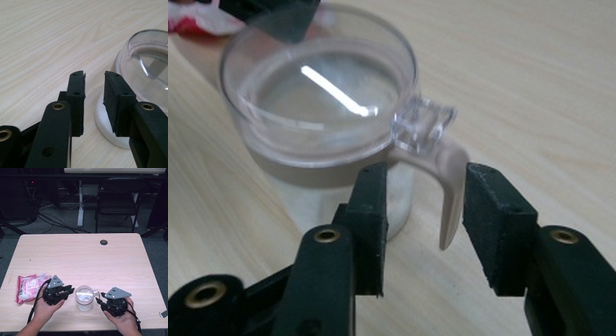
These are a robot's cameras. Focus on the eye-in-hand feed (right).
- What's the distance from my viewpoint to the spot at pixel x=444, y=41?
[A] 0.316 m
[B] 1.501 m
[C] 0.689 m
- [A] 0.316 m
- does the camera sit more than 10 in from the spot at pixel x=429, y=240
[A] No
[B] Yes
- [A] No
